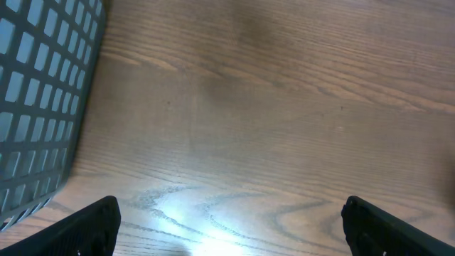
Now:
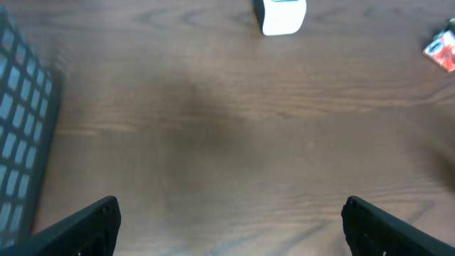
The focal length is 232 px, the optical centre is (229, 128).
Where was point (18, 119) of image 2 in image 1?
[73, 44]
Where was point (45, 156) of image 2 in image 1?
[91, 76]
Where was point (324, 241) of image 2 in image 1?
[317, 216]
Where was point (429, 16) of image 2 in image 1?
out of view
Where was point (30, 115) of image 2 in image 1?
[82, 39]
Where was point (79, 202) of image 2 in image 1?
[117, 126]
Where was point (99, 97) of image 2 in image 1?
[145, 24]
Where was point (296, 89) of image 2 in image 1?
[348, 66]
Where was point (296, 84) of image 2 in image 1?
[350, 60]
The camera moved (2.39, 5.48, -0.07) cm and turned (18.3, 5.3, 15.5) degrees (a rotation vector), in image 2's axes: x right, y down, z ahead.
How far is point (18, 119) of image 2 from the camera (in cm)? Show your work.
Same point in image 1: (73, 44)
Lens distortion: small
Corrected for the turn = (73, 44) rotated by (-18.3, -5.3, -15.5) degrees = (38, 166)
Shift in y = 166 - 119 = 47 px
Pixels from centre = 166 - 128 = 38 px
Depth = (focal length × move down - pixels from centre × move ahead) / shift = (232 × 5.48 - 38 × (-0.07)) / 47 = (1271.36 - (-2.66)) / 47 = 1274.02 / 47 = 27.1 cm
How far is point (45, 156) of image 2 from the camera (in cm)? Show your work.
Same point in image 1: (91, 76)
Lens distortion: small
Corrected for the turn = (91, 76) rotated by (-18.3, -5.3, -15.5) degrees = (60, 194)
Shift in y = 194 - 156 = 38 px
Pixels from centre = 194 - 128 = 66 px
Depth = (focal length × move down - pixels from centre × move ahead) / shift = (232 × 5.48 - 66 × (-0.07)) / 38 = (1271.36 - (-4.62)) / 38 = 1275.98 / 38 = 33.6 cm
